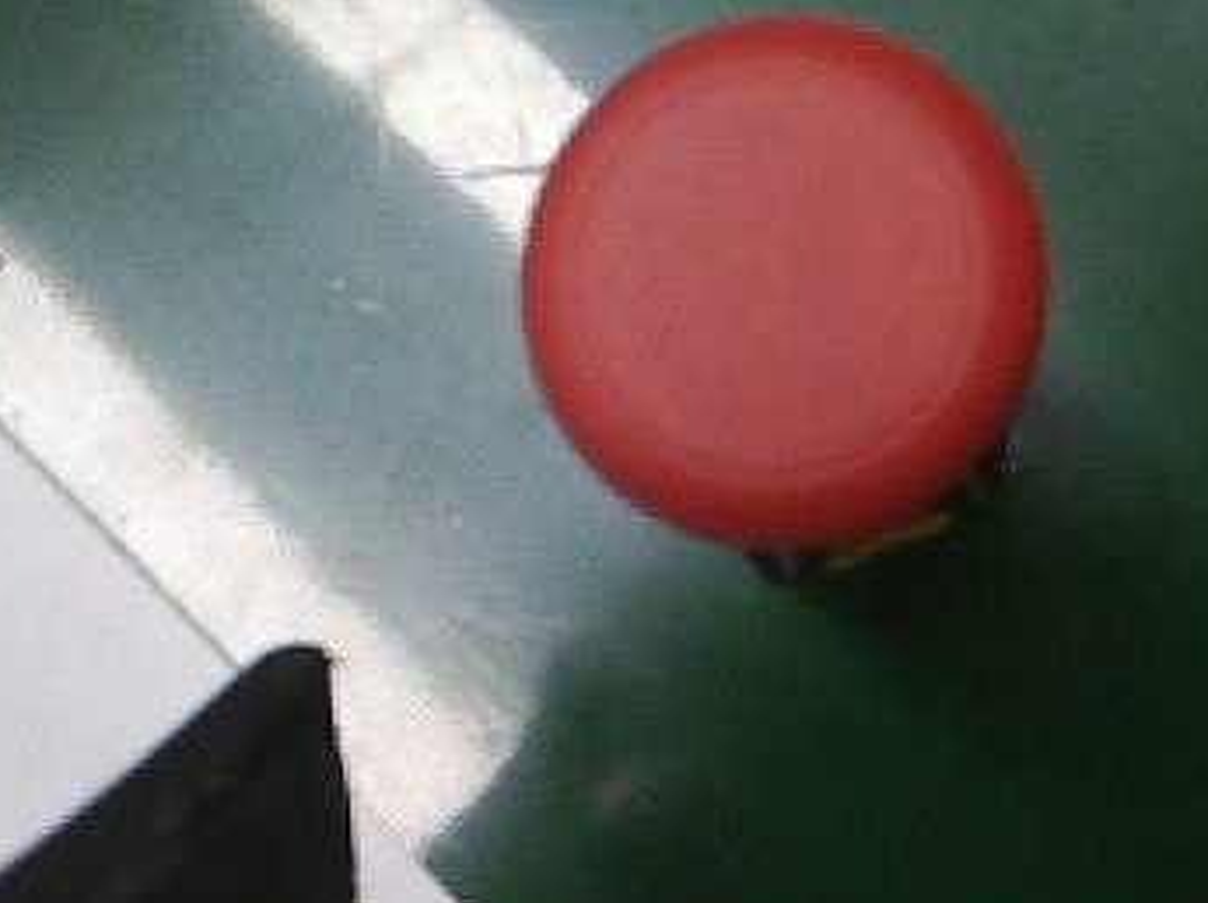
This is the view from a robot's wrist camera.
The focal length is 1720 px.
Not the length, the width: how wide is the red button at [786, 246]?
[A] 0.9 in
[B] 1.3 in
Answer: B
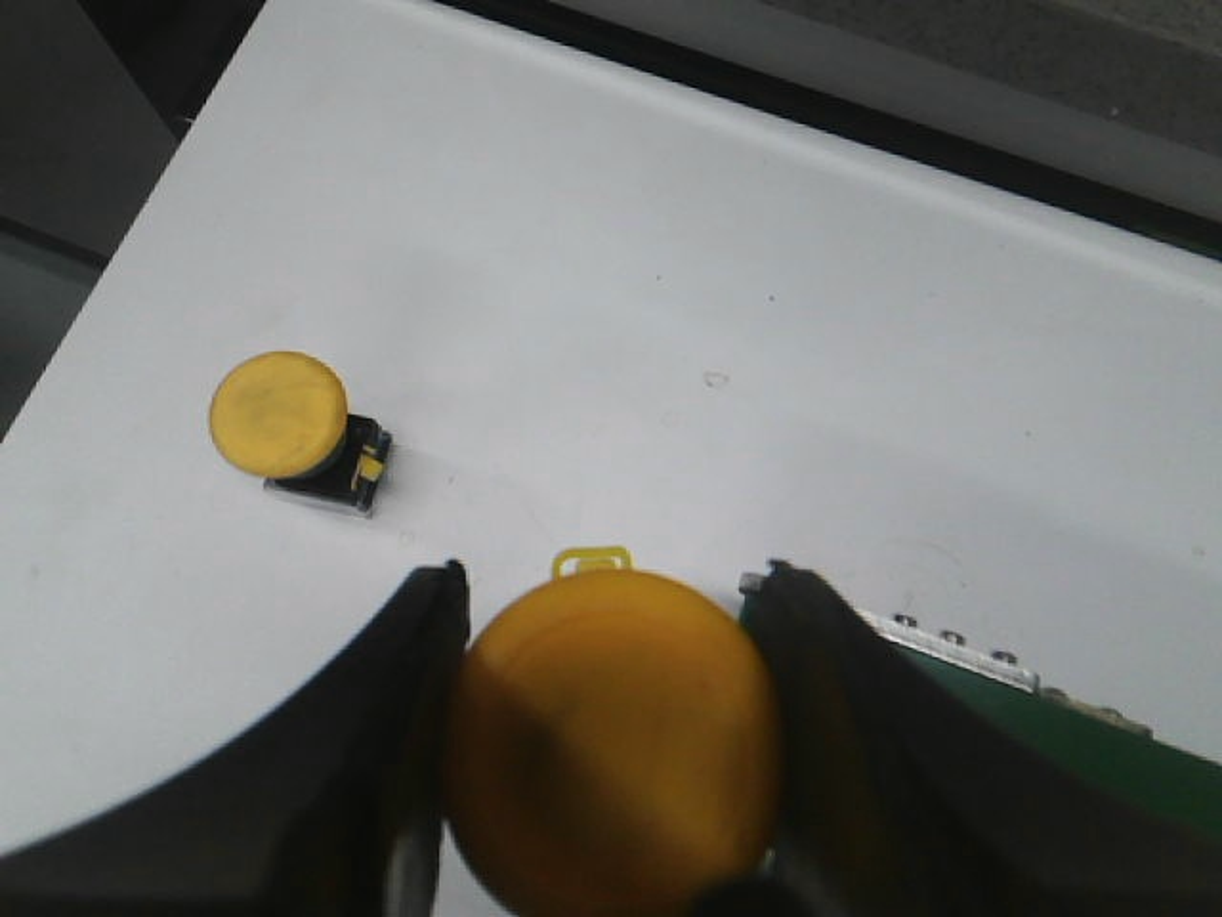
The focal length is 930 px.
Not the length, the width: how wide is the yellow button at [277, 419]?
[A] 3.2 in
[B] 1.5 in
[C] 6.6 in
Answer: B
